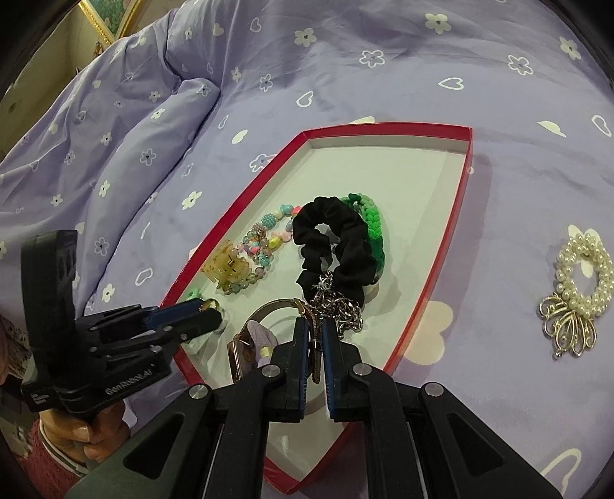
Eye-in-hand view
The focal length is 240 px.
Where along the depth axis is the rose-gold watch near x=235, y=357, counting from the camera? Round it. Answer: 12 cm
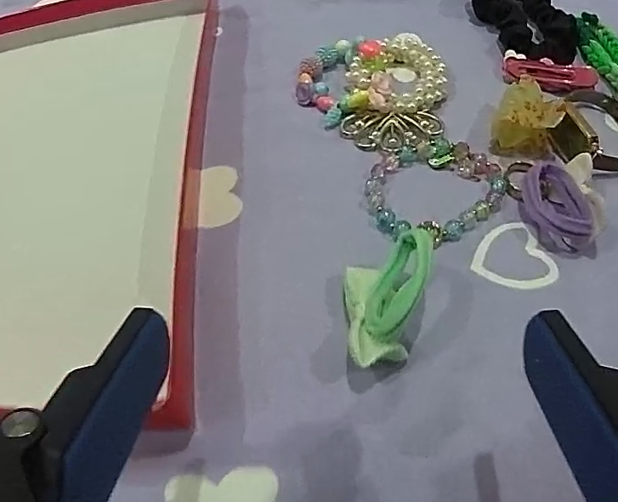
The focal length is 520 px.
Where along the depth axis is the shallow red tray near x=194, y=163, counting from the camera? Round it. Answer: 23 cm
